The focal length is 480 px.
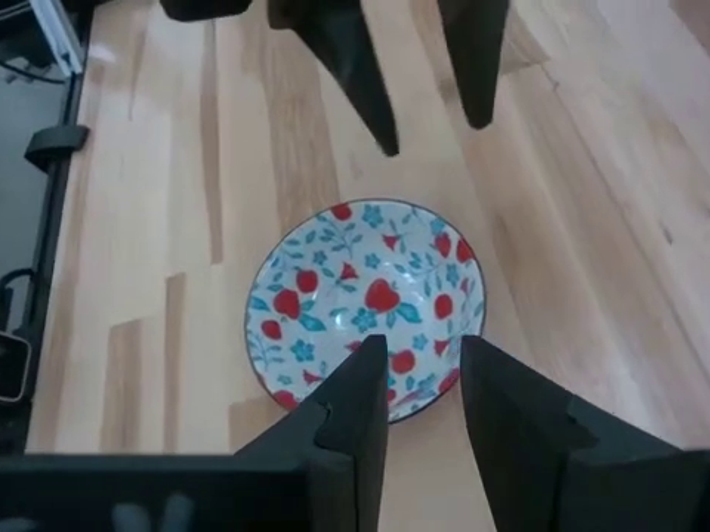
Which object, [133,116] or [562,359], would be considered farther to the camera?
[133,116]

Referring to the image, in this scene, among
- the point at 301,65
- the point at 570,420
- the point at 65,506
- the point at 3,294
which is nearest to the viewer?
the point at 65,506

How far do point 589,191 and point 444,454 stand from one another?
17.8cm

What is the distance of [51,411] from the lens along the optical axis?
322 mm

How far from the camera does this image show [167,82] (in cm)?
44.6

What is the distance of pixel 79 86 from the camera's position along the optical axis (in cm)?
48.1

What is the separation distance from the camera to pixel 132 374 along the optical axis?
12.50 inches

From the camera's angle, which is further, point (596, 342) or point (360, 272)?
point (360, 272)

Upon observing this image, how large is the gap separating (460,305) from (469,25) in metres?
0.127

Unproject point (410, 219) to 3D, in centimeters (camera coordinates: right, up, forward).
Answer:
(3.0, 2.5, 25.5)

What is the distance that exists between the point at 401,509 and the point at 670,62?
0.329m

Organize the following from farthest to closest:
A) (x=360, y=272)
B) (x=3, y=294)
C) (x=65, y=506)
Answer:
(x=3, y=294) → (x=360, y=272) → (x=65, y=506)

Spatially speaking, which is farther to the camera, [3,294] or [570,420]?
[3,294]

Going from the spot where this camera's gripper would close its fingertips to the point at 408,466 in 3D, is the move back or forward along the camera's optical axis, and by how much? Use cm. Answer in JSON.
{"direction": "forward", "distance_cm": 13.9}

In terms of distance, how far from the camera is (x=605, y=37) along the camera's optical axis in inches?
13.20

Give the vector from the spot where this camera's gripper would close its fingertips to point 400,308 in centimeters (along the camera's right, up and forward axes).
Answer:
(1.1, -0.5, 16.9)

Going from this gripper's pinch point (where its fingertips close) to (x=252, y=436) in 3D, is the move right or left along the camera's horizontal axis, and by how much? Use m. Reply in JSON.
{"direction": "left", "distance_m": 0.074}

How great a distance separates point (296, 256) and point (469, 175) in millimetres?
130

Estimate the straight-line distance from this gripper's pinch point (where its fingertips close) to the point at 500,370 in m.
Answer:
0.026

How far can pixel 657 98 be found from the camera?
30.3 centimetres

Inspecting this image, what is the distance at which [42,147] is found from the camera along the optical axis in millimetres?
436

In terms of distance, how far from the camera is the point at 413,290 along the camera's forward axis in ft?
0.904

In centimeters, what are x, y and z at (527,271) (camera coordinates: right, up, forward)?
(10.1, -0.3, 27.6)

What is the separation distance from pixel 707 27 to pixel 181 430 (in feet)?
1.424

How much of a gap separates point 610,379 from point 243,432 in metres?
0.203

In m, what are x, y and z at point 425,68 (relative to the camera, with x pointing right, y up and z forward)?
(0.055, 0.152, 0.369)

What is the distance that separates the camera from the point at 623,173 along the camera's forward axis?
0.938 ft
